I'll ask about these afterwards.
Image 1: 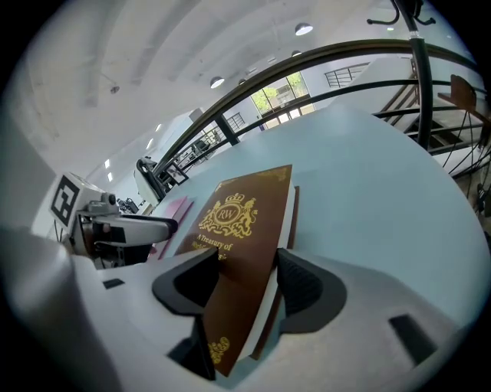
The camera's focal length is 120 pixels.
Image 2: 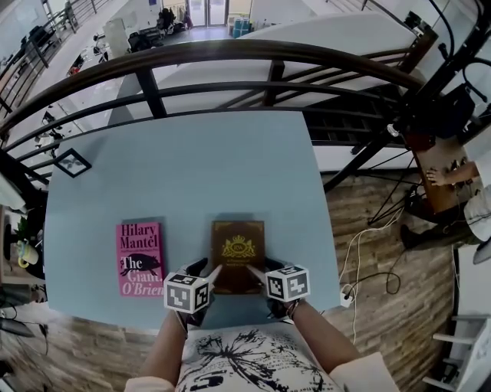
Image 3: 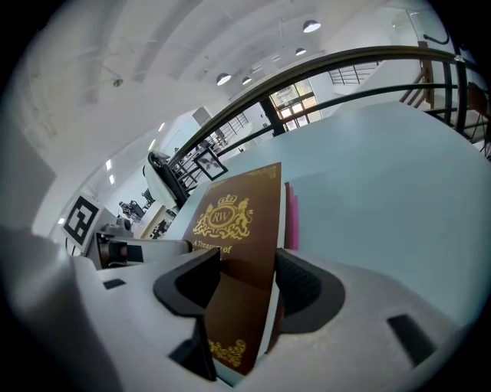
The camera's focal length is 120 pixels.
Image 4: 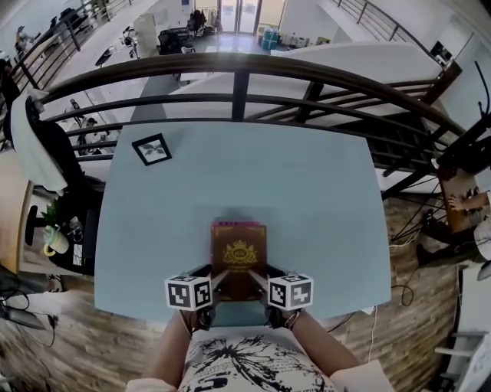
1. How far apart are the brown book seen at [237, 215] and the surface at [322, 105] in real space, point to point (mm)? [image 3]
735
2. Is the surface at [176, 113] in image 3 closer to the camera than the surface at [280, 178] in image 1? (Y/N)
N
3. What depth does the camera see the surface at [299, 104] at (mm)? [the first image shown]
510
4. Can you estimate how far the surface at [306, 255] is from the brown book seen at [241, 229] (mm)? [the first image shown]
66
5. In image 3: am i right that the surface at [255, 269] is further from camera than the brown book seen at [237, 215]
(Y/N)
N
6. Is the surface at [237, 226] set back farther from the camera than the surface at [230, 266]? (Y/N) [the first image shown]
Y
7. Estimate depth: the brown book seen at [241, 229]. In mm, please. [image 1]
115
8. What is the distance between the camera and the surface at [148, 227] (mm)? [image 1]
110
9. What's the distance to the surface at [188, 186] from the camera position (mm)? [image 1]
566
